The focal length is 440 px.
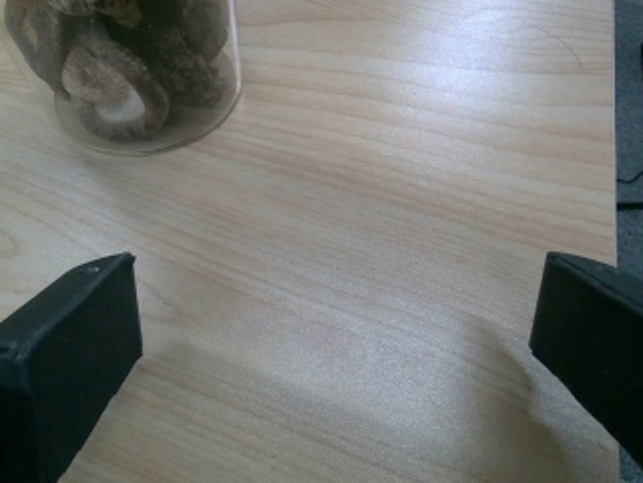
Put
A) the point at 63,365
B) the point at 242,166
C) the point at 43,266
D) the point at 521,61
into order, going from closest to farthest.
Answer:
the point at 63,365
the point at 43,266
the point at 242,166
the point at 521,61

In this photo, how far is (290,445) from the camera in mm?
92

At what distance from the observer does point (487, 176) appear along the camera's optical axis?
0.133m

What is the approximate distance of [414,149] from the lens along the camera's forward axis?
136 mm

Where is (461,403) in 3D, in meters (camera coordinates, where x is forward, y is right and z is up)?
(0.099, 0.031, -0.036)

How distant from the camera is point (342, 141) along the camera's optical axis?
0.447ft

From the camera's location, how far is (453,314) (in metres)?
0.109

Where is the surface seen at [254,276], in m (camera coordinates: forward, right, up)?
(0.111, -0.017, -0.009)

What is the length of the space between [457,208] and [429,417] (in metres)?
0.058

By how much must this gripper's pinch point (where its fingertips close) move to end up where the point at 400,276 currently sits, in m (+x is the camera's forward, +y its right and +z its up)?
(0.001, 0.017, -0.003)

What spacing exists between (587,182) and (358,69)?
82 millimetres

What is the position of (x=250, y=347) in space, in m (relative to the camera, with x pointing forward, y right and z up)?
(0.102, -0.017, -0.025)

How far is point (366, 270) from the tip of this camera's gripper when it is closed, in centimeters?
0.9

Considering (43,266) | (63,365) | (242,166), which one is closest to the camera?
(63,365)

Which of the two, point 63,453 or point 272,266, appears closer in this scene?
point 63,453

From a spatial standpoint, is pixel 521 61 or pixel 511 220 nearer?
pixel 511 220

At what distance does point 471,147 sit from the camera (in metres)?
0.138

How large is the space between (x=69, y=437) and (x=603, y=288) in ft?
0.283

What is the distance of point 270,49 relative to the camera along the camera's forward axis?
0.516 ft

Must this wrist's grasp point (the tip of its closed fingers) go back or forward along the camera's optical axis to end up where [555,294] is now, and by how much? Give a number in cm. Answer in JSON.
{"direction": "back", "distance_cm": 3.2}

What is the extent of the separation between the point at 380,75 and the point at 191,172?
2.93 inches

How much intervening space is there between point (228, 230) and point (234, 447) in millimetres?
54

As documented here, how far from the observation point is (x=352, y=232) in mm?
120

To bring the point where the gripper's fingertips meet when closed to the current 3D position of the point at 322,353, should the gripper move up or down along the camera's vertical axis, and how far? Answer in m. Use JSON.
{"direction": "down", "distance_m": 0.020}

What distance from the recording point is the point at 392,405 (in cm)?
9.7

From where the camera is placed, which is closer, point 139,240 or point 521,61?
point 139,240

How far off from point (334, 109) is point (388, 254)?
5.5 cm
